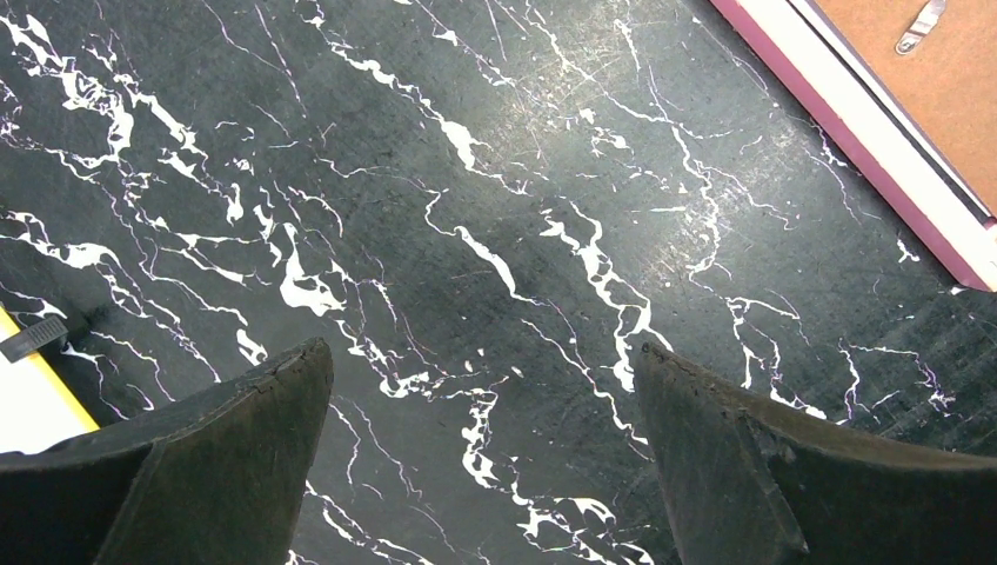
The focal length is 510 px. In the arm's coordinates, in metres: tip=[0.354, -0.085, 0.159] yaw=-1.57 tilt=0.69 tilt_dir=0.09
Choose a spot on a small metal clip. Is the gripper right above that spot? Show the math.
Small metal clip: pixel (929, 24)
Spot straight below the gripper: (503, 272)
Error right in the picture ≈ 0.205 m
Error up in the picture ≈ 0.125 m
Picture right, in the arm's axes = (cos(yaw), sin(yaw)) = (cos(-1.57), sin(-1.57)) = (0.001, -1.000)
Picture up, in the arm's axes = (-sin(yaw), cos(yaw)) = (1.000, 0.001)
Move = error right · picture right + error up · picture up = 0.205 · (0.001, -1.000) + 0.125 · (1.000, 0.001) = (0.125, -0.205) m
New position = tip + move = (0.354, -0.085) + (0.125, -0.205) = (0.479, -0.290) m
Length of the move = √(0.125² + (-0.205)²) = 0.240 m
Lined up (within 0.02 m)? 0.240 ≥ 0.02, so no
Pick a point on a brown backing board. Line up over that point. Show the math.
Brown backing board: pixel (939, 81)
Spot straight below the gripper: (503, 272)
Error right in the picture ≈ 0.212 m
Error up in the picture ≈ 0.098 m
Picture right, in the arm's axes = (cos(yaw), sin(yaw)) = (cos(-1.57), sin(-1.57)) = (0.001, -1.000)
Picture up, in the arm's axes = (-sin(yaw), cos(yaw)) = (1.000, 0.001)
Move = error right · picture right + error up · picture up = 0.212 · (0.001, -1.000) + 0.098 · (1.000, 0.001) = (0.098, -0.212) m
New position = tip + move = (0.354, -0.085) + (0.098, -0.212) = (0.452, -0.297) m
Length of the move = √(0.098² + (-0.212)²) = 0.234 m
Lined up already (within 0.02 m)? 0.234 ≥ 0.02, so no
